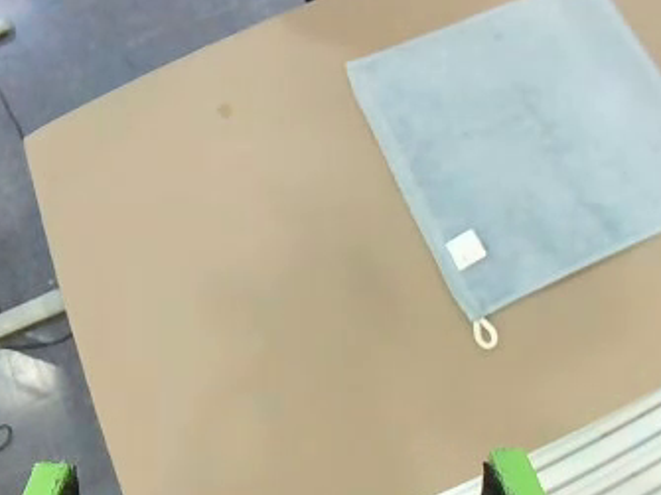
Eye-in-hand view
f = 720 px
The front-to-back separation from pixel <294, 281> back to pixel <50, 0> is fifty-three inches.
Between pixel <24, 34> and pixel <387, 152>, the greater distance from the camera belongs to pixel <24, 34>.
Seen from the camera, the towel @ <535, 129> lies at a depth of thirty-one inches.
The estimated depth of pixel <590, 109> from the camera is thirty-one inches.
